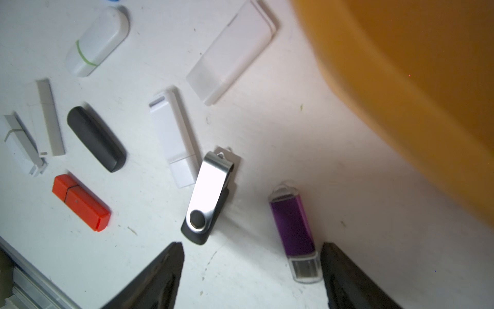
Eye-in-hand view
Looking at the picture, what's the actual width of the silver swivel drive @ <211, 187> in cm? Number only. 2.0
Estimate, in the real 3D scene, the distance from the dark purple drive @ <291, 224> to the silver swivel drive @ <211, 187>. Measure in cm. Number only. 4.8
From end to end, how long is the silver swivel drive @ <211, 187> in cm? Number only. 5.6
